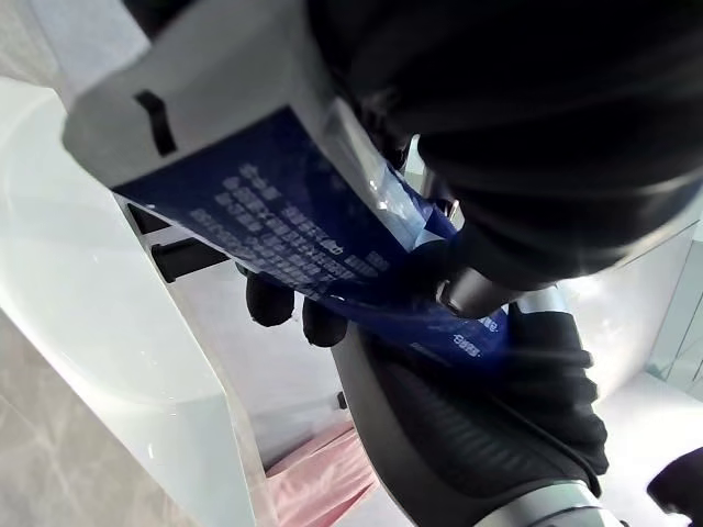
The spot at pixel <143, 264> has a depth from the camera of 39.2 centimetres.
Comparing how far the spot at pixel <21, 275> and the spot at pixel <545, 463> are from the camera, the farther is the spot at pixel <21, 275>.
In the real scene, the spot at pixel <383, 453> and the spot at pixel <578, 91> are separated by 13.7 centimetres, point to point.
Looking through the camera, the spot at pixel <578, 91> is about 4.2 centimetres away.
